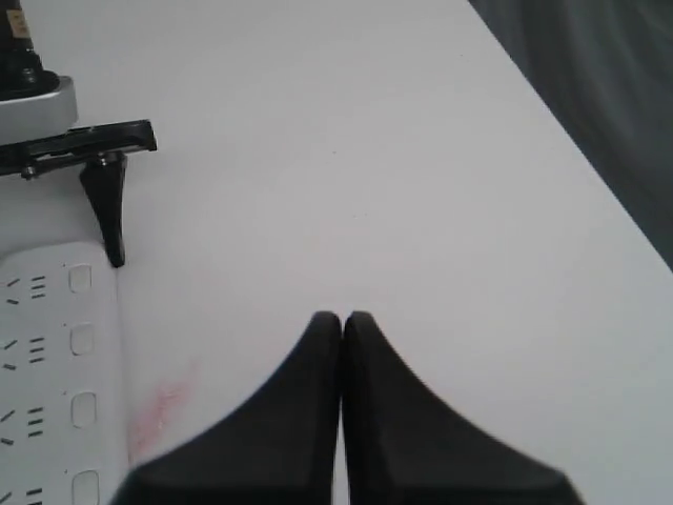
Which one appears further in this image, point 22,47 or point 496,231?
point 496,231

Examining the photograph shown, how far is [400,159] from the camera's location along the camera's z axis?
1.495 feet

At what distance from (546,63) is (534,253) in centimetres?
85.7

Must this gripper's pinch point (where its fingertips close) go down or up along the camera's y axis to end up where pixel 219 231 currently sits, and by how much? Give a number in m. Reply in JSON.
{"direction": "up", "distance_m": 0.032}

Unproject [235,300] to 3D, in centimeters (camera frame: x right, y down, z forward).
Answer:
(-7.1, 5.0, 36.9)

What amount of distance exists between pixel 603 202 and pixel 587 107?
73.4cm

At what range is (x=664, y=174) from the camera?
968mm

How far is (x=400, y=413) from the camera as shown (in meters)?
0.074

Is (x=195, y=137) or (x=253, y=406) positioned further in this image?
(x=195, y=137)

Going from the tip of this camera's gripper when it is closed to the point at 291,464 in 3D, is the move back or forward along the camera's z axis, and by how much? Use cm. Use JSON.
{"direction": "back", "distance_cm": 6.3}

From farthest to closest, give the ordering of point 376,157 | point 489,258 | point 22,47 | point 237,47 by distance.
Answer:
point 237,47, point 376,157, point 489,258, point 22,47

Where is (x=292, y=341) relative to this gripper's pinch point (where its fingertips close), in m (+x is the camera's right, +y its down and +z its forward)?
(-0.031, 0.043, 0.237)

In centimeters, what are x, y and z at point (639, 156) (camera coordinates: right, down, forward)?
(58.5, -14.2, 100.5)

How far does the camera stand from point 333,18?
0.552m

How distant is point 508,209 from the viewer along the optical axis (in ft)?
1.432

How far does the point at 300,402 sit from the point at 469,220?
371 millimetres

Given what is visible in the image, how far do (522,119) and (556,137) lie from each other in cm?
3.6

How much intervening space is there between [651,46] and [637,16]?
0.063 meters

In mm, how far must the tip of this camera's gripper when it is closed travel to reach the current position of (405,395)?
42

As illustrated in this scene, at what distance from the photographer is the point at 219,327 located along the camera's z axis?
35.7cm

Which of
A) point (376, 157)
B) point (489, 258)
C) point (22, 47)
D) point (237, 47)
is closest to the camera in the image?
point (22, 47)

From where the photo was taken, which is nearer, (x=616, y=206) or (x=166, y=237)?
(x=166, y=237)

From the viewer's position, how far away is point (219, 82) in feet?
1.586

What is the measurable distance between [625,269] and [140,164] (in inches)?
15.62

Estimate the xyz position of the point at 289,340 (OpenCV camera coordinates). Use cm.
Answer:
(-3.1, 7.6, 35.7)

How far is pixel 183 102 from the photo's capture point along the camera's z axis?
46.5cm

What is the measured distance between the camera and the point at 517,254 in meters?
0.413
